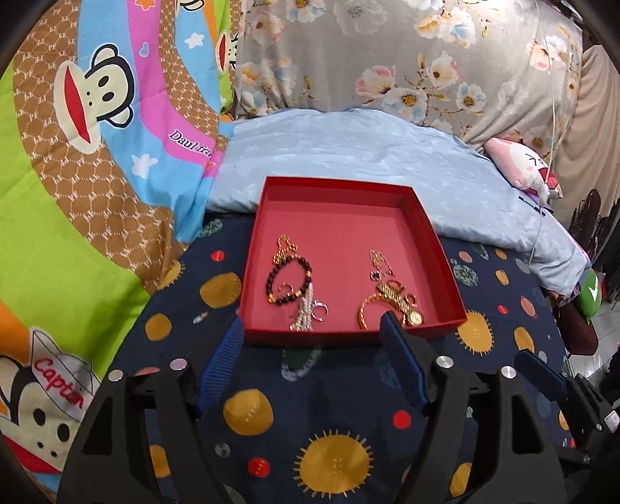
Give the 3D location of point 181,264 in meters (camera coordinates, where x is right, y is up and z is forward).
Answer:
(-0.192, -0.019, 0.318)

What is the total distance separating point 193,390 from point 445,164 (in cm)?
89.4

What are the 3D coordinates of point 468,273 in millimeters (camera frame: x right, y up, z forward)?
(271, -37, 342)

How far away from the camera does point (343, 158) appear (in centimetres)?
58.0

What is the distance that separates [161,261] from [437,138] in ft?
3.791

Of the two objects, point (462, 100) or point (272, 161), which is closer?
point (272, 161)

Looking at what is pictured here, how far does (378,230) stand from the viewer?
0.363 metres

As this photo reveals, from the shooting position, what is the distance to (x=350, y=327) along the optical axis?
0.258 m

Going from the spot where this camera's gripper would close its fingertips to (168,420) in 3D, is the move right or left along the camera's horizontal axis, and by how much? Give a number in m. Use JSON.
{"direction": "left", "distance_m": 0.040}

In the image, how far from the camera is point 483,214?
17.77 inches

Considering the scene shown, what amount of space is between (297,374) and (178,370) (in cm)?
17.0

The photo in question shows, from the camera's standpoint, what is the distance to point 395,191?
0.376m

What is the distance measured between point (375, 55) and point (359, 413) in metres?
1.168

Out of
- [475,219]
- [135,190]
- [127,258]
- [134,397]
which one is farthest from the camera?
[475,219]

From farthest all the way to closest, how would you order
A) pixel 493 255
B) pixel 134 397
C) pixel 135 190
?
1. pixel 493 255
2. pixel 135 190
3. pixel 134 397

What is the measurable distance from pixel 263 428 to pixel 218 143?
1.959 feet

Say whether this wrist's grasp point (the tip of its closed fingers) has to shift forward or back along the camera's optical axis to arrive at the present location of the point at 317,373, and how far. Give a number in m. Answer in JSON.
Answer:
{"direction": "forward", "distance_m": 0.085}

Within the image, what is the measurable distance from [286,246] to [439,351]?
9.61 inches

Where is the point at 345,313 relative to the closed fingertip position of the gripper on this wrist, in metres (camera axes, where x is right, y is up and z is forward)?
(0.041, -0.037, 0.138)

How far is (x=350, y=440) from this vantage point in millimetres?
165

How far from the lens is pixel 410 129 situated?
91.8cm

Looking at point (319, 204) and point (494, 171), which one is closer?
point (319, 204)

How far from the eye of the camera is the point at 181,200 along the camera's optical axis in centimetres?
34.2

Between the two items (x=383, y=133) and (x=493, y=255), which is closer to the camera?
(x=493, y=255)

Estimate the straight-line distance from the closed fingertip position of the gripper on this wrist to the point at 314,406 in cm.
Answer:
12.5

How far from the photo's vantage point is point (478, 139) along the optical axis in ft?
2.900

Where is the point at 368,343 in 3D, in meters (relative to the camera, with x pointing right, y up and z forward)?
(0.061, -0.096, 0.231)
